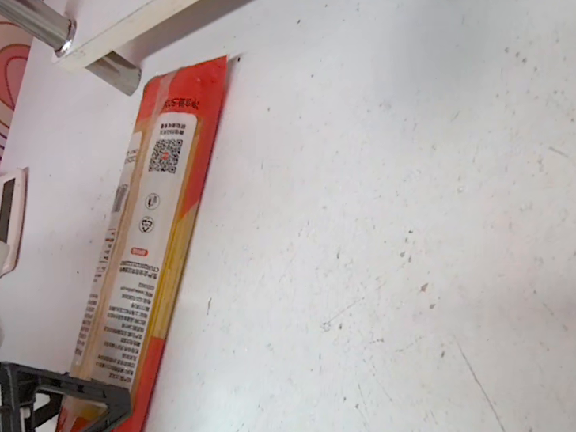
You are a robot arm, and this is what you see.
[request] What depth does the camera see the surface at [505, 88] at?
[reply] 25.1 centimeters
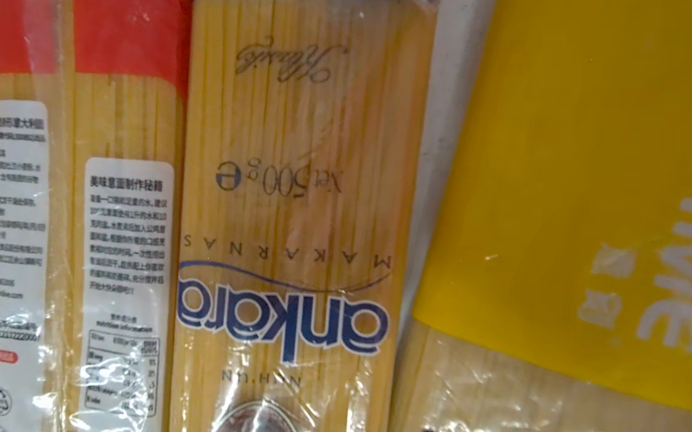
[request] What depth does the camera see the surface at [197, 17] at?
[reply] 13.7 centimeters
